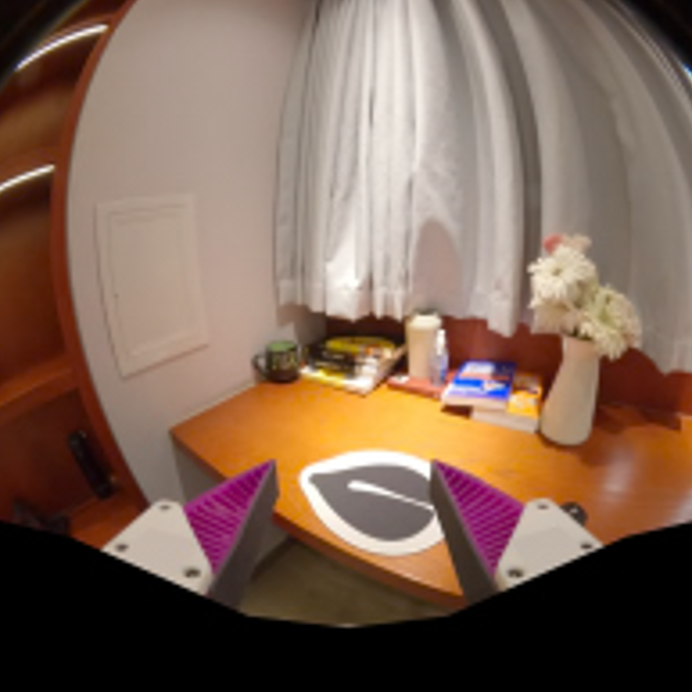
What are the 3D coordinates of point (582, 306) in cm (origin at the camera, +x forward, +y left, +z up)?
(39.7, -38.3, 6.3)

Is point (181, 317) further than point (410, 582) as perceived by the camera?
Yes

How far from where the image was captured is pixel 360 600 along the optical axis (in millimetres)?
856

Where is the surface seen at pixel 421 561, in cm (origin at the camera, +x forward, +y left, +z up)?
(32.3, -9.6, -27.6)

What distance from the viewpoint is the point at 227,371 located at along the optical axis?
761mm

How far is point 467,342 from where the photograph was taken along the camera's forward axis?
79.7 cm

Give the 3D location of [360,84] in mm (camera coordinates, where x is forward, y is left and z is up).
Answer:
(560, -33, 637)

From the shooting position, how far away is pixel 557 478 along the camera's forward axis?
0.412 metres

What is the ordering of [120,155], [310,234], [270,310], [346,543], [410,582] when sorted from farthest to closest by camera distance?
[270,310] → [310,234] → [120,155] → [346,543] → [410,582]

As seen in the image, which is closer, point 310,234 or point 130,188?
point 130,188

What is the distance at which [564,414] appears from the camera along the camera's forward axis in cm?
48.5

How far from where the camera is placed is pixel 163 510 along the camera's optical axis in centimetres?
8.8

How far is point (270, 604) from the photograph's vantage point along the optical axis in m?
0.831

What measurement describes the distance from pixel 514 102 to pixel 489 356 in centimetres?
65.9

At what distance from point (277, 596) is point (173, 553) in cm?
121.0

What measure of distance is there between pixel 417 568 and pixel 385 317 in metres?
0.711

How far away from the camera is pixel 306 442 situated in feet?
1.936

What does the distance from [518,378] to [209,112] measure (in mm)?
1003

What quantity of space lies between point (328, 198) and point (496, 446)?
654 mm

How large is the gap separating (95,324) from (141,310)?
0.112 meters

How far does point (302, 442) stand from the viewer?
59.1cm

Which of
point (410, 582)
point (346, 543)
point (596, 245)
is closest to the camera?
point (410, 582)

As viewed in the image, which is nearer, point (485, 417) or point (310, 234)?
point (485, 417)
